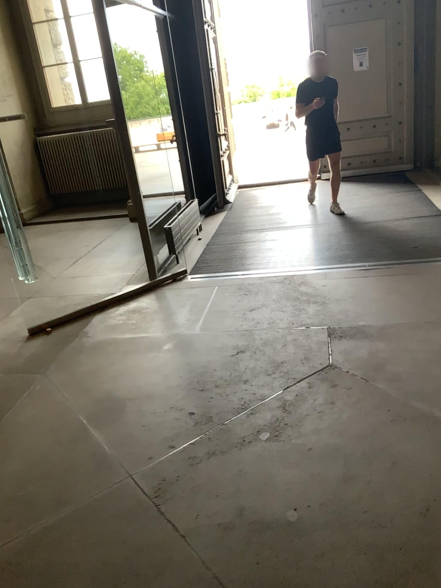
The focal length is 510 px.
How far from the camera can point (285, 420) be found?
8.05 ft

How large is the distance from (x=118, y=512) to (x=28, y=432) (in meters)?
0.85

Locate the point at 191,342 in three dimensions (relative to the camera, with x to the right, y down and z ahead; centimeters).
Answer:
(-19, 32, 334)

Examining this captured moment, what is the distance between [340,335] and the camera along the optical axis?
124 inches

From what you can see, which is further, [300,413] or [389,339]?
[389,339]

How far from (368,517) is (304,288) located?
7.40ft

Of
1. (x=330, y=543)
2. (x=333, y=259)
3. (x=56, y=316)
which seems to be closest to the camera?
(x=330, y=543)

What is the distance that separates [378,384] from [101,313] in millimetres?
2248

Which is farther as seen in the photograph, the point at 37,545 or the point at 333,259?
the point at 333,259

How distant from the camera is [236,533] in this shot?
1862mm

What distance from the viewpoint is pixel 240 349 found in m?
3.16

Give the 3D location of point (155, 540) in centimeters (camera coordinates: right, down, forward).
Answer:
(-24, 92, 188)

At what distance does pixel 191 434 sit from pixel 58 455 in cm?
64

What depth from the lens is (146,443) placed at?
7.93ft

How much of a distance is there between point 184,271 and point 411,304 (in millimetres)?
2068

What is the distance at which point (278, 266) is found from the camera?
4.47 meters

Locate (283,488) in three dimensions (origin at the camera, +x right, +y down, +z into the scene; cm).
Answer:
(25, 78, 204)

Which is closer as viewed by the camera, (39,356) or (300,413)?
(300,413)

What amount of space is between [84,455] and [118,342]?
3.86 feet

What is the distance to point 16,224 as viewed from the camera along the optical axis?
370 cm

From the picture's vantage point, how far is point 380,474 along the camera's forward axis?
204 centimetres

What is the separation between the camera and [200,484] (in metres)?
2.12

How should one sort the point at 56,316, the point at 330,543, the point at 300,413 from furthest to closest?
the point at 56,316, the point at 300,413, the point at 330,543
